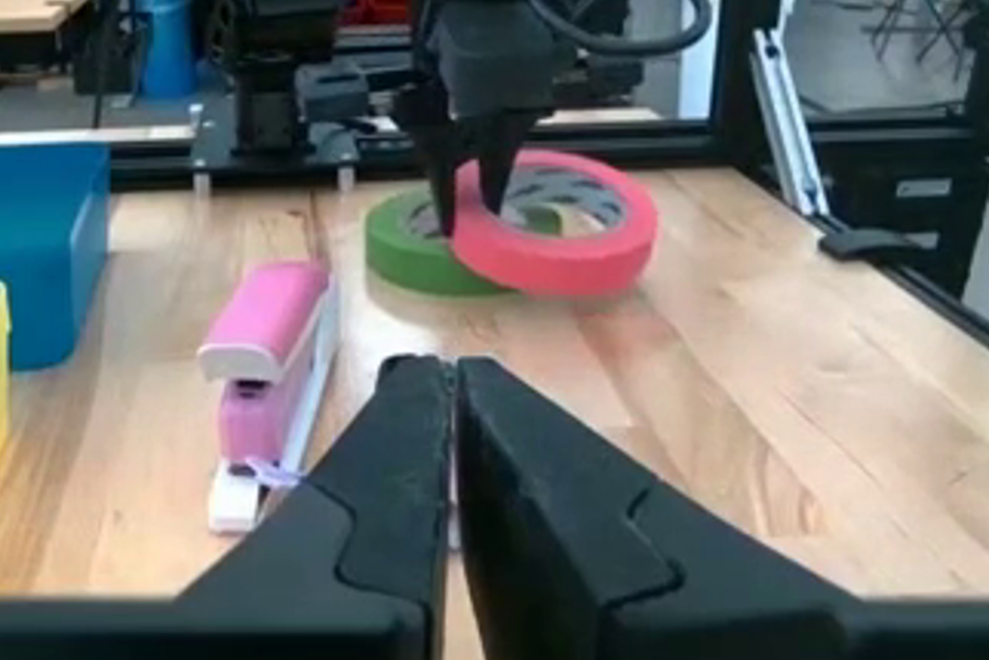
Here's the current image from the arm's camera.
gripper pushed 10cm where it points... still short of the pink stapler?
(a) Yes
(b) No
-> (a)
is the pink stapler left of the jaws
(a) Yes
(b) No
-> (a)
